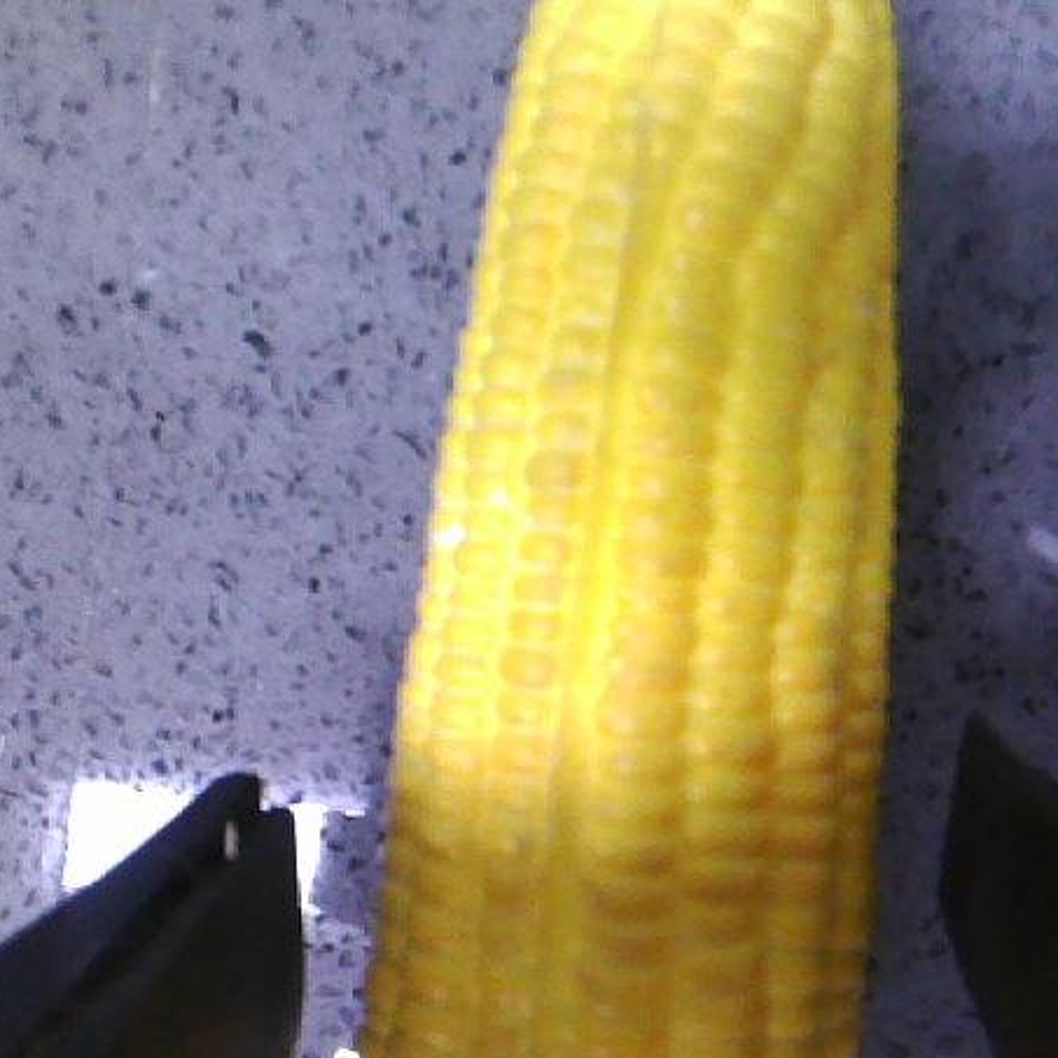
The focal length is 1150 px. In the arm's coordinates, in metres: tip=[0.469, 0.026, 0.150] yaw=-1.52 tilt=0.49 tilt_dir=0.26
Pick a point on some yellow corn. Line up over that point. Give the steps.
Yellow corn: pixel (643, 713)
Where the gripper would land: (622, 849)
Error right in the picture ≈ 0.004 m
Error up in the picture ≈ 0.014 m
Picture right, in the arm's axes = (cos(yaw), sin(yaw)) = (cos(-1.52), sin(-1.52)) = (0.051, -0.999)
Picture up, in the arm's axes = (-sin(yaw), cos(yaw)) = (0.999, 0.051)
Move = error right × picture right + error up × picture up = 0.004 × (0.051, -0.999) + 0.014 × (0.999, 0.051) = (0.014, -0.003) m
Goal = tip + move = (0.469, 0.026) + (0.014, -0.003) = (0.483, 0.023) m
Distance to move = √(0.014² + (-0.003)²) = 0.014 m
Lined up before the move (within 0.02 m)? 0.014 < 0.02, so yes
